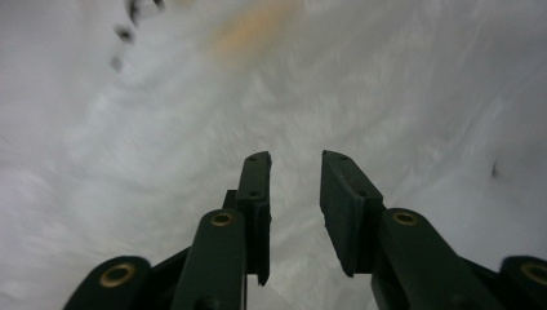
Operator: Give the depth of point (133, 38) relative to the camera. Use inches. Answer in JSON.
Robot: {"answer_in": 10.7}
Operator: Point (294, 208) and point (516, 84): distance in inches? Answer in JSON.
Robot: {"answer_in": 6.7}
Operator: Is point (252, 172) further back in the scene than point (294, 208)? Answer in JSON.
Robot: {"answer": false}
